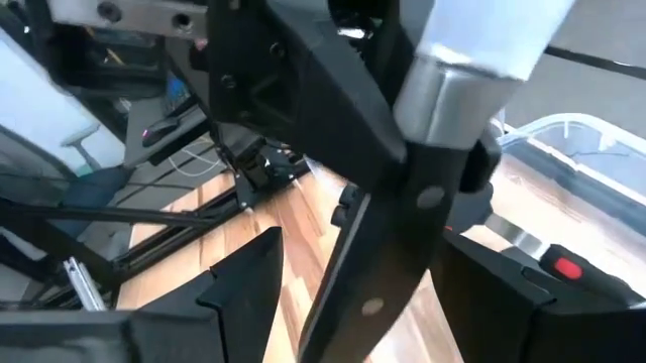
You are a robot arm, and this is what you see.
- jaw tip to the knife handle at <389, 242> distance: 4 cm
